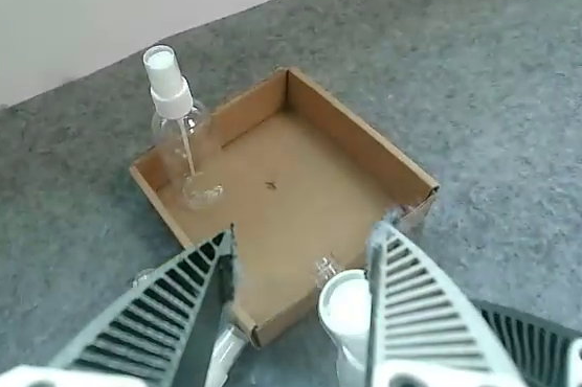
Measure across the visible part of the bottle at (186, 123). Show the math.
Real size ≈ 3.8 cm
Edges: (154, 134), (211, 116)
Size in pixels = √((211 − 154)² + (134 − 116)²) = 60 px
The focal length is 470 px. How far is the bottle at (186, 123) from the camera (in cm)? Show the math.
Distance from the camera = focal length × real size ÷ size in pixels = 470 × 3.8 ÷ 60 = 29.8 cm
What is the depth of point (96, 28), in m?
0.438
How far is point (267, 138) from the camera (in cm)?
39.1
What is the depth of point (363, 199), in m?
0.349
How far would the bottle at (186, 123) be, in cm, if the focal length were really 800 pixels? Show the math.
Distance from the camera = focal length × real size ÷ size in pixels = 800 × 3.8 ÷ 60 = 50.7 cm
